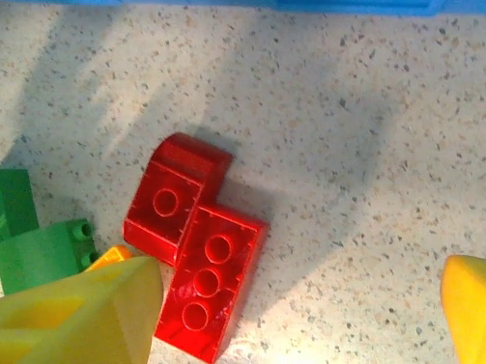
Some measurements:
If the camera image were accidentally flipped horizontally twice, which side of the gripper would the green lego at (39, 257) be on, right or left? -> left
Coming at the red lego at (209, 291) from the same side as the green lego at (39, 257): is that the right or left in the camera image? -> left
